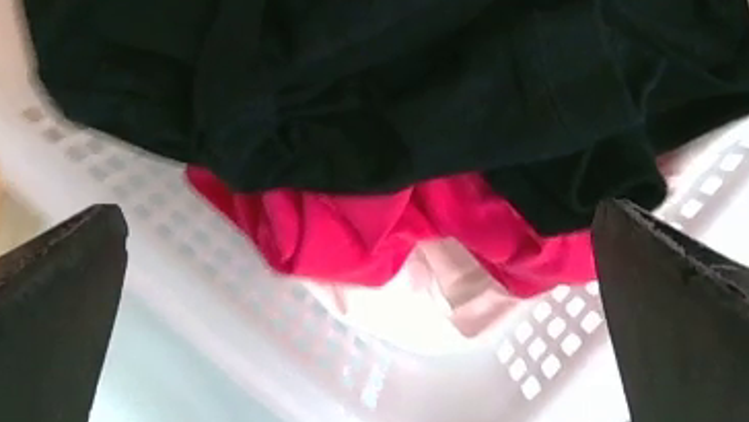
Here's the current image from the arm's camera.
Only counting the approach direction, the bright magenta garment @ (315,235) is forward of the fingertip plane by 7 cm.
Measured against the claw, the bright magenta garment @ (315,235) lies left.
